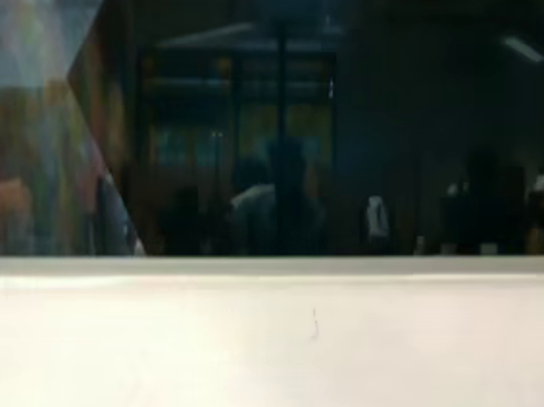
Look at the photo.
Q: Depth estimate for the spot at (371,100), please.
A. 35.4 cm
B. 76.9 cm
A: B
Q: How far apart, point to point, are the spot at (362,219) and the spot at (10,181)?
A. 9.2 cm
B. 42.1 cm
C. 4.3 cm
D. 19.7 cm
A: B
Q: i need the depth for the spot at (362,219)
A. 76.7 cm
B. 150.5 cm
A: A
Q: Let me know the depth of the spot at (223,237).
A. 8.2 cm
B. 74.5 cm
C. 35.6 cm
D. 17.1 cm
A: B
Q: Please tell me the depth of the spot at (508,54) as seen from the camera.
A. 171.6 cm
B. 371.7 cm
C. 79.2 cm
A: C
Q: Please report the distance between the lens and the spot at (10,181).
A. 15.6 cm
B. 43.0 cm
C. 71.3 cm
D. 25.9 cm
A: C
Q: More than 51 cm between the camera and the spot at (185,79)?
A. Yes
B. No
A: A
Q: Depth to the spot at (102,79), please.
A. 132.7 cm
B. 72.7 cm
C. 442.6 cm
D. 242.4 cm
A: B
